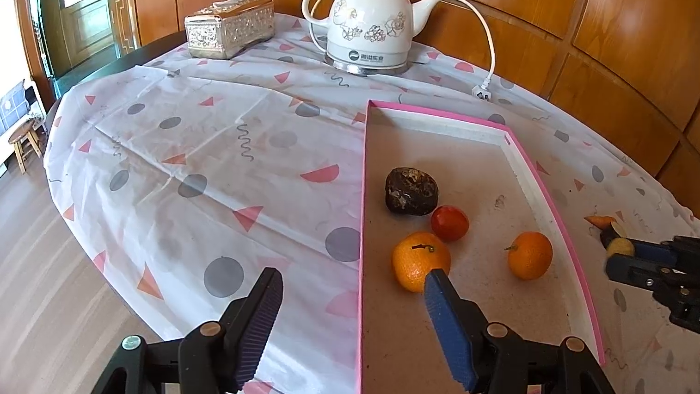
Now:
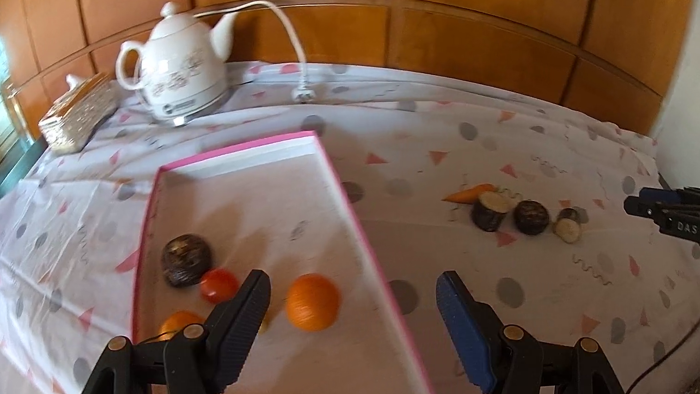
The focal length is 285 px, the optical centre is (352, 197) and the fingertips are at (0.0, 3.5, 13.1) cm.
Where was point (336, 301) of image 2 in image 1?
[551, 257]
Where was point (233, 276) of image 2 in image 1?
[466, 218]
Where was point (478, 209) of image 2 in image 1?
[604, 234]
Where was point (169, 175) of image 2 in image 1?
[375, 112]
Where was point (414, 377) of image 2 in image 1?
[585, 331]
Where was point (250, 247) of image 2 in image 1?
[463, 200]
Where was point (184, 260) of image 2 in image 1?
[420, 189]
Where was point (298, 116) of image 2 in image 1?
[486, 110]
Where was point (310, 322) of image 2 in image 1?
[527, 271]
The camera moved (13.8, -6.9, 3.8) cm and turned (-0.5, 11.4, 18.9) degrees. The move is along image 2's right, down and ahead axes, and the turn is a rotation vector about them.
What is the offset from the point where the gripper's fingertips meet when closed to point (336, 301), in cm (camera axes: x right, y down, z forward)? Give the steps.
Match in image 1: (551, 257)
Lens distortion: too large to triangulate
Estimated depth ~ 17.6 cm
Right of the camera ~ -1.0 cm
Down from the camera ~ 6.7 cm
From the fingertips = (right, down, depth) - fingertips = (-1.0, 6.7, 17.6) - (0.0, 3.5, 13.1) = (-1.0, 3.2, 4.5) cm
Between the fingers? no
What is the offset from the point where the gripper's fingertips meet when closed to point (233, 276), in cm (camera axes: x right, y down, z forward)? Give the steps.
Match in image 1: (466, 218)
Lens distortion: too large to triangulate
Estimated depth ~ 19.7 cm
Right of the camera ~ -9.0 cm
Down from the camera ~ 6.0 cm
From the fingertips = (right, down, depth) - fingertips = (-9.0, 6.0, 19.7) - (0.0, 3.5, 13.1) = (-9.0, 2.5, 6.6) cm
Between the fingers? no
